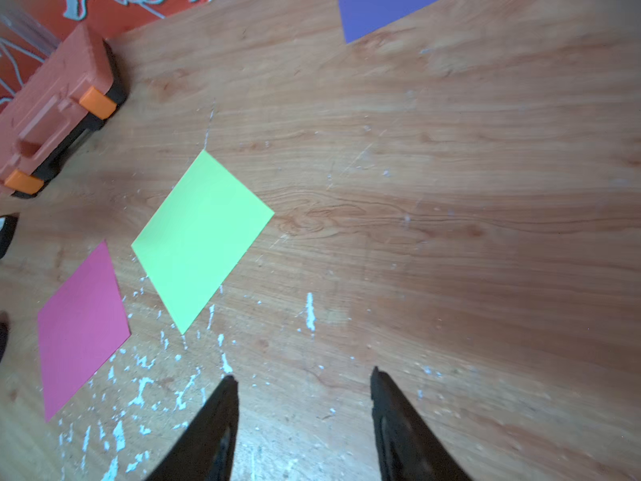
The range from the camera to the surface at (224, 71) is 36.3 centimetres.
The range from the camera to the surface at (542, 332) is 17.0 centimetres.
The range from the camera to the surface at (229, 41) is 38.0 centimetres.
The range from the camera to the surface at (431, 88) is 24.4 centimetres.
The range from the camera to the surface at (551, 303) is 17.3 centimetres.
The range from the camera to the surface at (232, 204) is 28.7 centimetres.
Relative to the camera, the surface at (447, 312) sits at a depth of 19.0 centimetres.
